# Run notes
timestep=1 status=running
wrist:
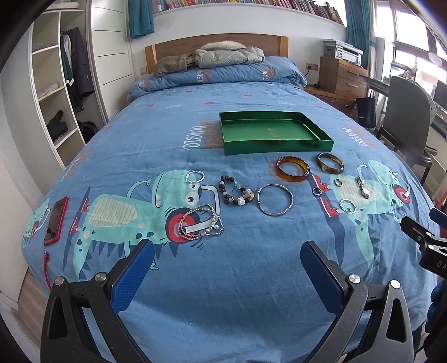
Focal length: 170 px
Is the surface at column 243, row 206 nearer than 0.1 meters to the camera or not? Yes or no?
No
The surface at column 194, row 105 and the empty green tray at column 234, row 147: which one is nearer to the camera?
empty green tray at column 234, row 147
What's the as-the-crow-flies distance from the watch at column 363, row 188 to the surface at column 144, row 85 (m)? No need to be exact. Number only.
1.61
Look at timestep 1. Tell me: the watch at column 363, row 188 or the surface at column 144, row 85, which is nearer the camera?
watch at column 363, row 188
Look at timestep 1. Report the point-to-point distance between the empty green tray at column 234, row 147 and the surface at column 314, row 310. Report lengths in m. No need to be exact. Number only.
0.36
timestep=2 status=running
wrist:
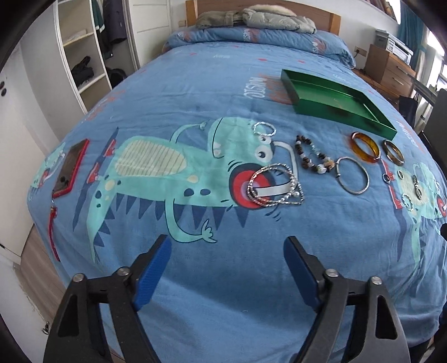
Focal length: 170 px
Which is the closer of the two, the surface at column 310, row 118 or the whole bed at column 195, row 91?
surface at column 310, row 118
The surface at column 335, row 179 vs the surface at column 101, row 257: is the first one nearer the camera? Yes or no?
No
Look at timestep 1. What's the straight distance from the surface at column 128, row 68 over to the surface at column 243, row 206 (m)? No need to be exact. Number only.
2.11
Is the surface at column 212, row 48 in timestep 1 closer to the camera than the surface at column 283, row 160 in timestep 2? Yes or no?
No
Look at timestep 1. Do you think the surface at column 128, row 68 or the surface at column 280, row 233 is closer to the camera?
surface at column 280, row 233
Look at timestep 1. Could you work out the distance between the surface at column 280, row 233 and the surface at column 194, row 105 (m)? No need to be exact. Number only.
0.70
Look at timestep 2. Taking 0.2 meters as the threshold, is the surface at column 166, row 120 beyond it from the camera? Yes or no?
Yes
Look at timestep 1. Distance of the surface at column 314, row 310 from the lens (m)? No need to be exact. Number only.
0.18
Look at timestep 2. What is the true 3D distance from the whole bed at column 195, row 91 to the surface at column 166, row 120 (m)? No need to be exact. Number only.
0.12
